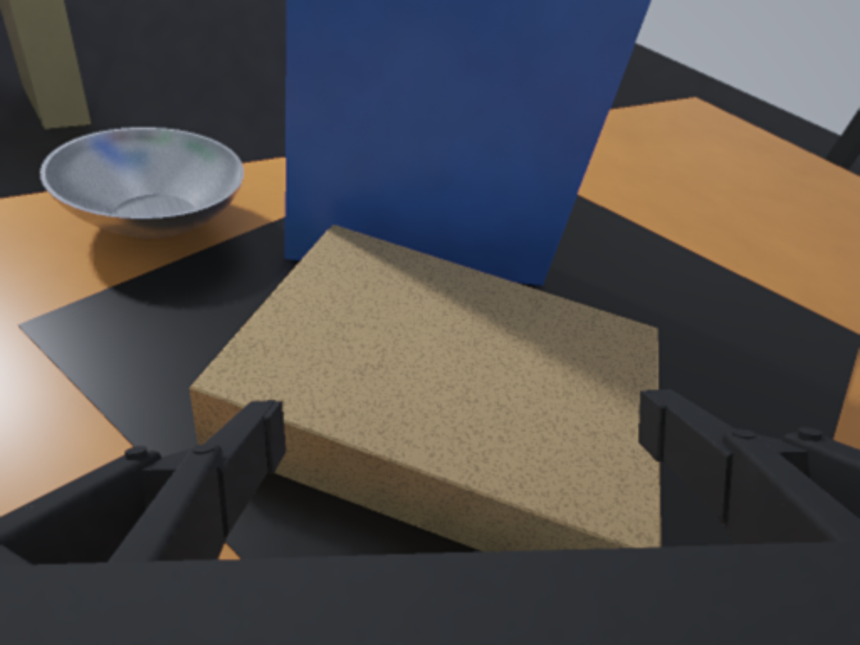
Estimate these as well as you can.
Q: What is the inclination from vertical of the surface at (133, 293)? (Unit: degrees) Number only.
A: 90
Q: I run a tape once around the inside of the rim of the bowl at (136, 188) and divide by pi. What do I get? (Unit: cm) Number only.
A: 9.2
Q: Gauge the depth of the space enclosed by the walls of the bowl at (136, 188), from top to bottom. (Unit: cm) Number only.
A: 2.8
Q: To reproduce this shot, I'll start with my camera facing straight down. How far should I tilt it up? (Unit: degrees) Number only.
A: 49
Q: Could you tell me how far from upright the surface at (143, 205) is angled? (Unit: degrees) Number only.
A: 90
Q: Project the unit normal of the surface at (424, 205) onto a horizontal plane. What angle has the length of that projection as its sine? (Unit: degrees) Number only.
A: 90
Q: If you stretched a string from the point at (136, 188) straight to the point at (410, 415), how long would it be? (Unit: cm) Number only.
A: 23.0
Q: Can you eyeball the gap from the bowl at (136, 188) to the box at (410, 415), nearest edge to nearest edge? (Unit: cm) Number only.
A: 5.6
